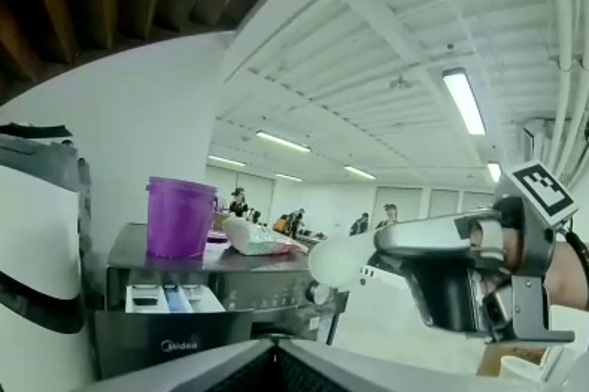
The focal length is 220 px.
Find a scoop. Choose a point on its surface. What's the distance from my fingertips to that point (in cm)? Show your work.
Where the fingertips would meet: pixel (286, 330), depth ≈ 11.0 cm
Scoop: pixel (339, 263), depth ≈ 18.7 cm
Ahead = object depth − fingertip depth = 18.7 − 11.0 = 7.7 cm
Right of the fingertips ≈ 5.1 cm
Down from the fingertips ≈ -2.3 cm
Distance = √(ahead² + right² + down²) = √(7.7² + 5.1² + (-2.3)²) = 9.5 cm
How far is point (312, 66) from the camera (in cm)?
211.5
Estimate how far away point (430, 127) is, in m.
2.656
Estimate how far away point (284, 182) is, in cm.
576.4
